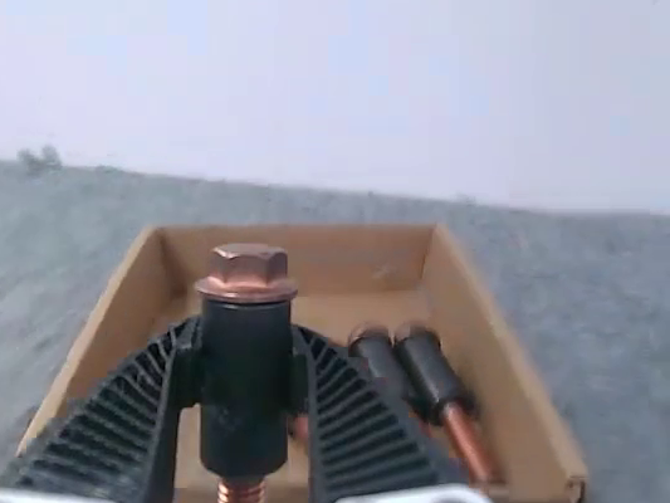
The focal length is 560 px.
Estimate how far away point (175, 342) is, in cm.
11.3
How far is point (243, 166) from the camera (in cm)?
45.0
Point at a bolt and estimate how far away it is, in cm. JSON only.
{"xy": [244, 274], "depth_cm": 11.4}
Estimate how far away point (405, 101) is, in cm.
39.5
